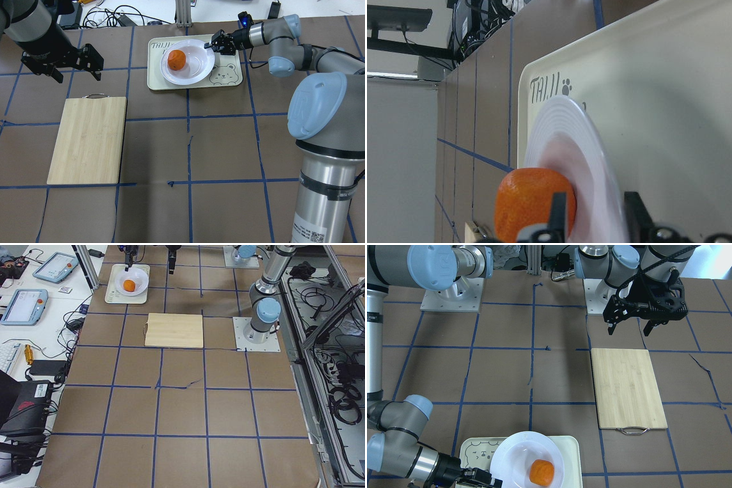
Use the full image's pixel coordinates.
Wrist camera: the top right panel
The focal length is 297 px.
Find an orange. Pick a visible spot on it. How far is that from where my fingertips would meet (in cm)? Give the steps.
Where the fingertips would meet: pixel (594, 210), depth ≈ 16.0 cm
Orange: pixel (530, 205), depth ≈ 20.6 cm
Ahead = object depth − fingertip depth = 20.6 − 16.0 = 4.6 cm
Right of the fingertips ≈ -4.1 cm
Down from the fingertips ≈ 1.3 cm
Straight-line distance = √(ahead² + right² + down²) = √(4.6² + (-4.1)² + 1.3²) = 6.3 cm
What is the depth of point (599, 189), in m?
0.176
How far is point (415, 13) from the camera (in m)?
0.918
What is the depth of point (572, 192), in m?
0.218
